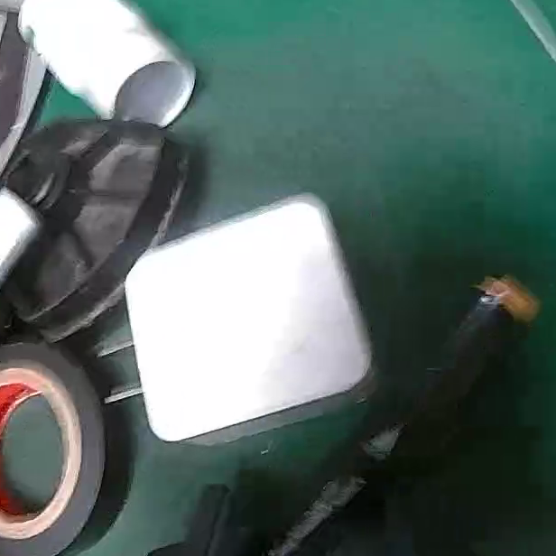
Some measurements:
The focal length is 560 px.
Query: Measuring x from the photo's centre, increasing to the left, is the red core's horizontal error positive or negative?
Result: Positive
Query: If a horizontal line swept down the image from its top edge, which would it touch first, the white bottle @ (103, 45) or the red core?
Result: The white bottle
